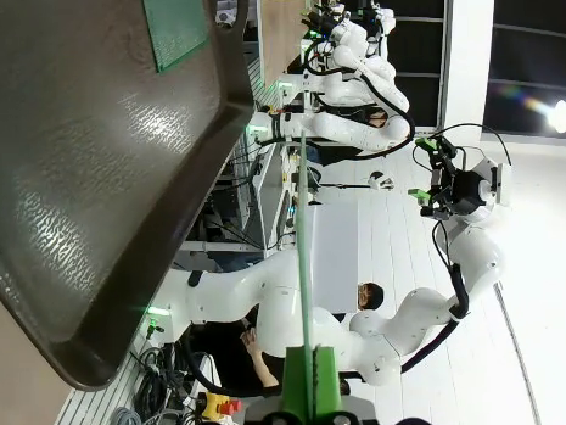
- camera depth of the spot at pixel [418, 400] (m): 2.730
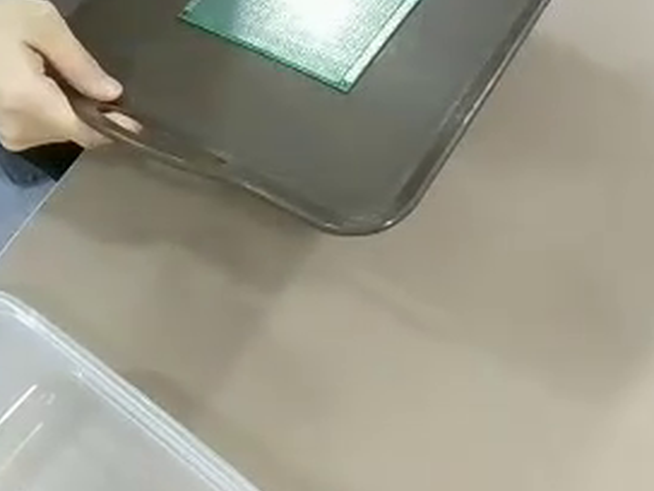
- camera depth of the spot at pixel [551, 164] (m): 0.595
